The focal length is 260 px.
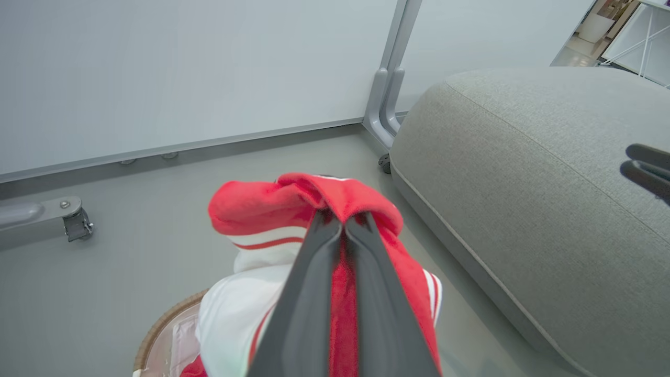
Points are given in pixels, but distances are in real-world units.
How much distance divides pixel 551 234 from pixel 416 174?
253 mm

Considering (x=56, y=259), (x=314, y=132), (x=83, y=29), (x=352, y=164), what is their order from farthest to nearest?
1. (x=314, y=132)
2. (x=352, y=164)
3. (x=56, y=259)
4. (x=83, y=29)

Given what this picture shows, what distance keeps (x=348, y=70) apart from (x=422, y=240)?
1.558 ft

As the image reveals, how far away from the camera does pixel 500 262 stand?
1.406 ft

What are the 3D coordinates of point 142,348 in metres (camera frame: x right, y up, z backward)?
(-0.206, -0.181, -0.258)

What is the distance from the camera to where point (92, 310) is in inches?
15.49

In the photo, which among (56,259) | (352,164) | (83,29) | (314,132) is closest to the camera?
(83,29)

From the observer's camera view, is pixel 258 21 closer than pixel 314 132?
Yes

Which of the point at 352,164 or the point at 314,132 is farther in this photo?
the point at 314,132

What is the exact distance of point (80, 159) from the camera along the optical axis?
1.635ft

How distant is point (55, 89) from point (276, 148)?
468 mm

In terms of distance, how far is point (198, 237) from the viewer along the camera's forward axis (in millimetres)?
518

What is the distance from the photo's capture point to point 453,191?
1.564 ft

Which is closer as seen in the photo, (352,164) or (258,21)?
(258,21)

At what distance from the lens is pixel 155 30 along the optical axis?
0.422m

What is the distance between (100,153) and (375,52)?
0.682m

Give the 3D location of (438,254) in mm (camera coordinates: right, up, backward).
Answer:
(242, -178, -598)

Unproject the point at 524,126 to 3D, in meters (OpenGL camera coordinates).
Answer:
(0.296, 0.083, -0.394)

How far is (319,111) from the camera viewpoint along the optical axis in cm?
72.2

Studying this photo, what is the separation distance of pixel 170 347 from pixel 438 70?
957mm

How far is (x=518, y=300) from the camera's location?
0.415m

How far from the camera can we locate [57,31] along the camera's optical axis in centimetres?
35.8
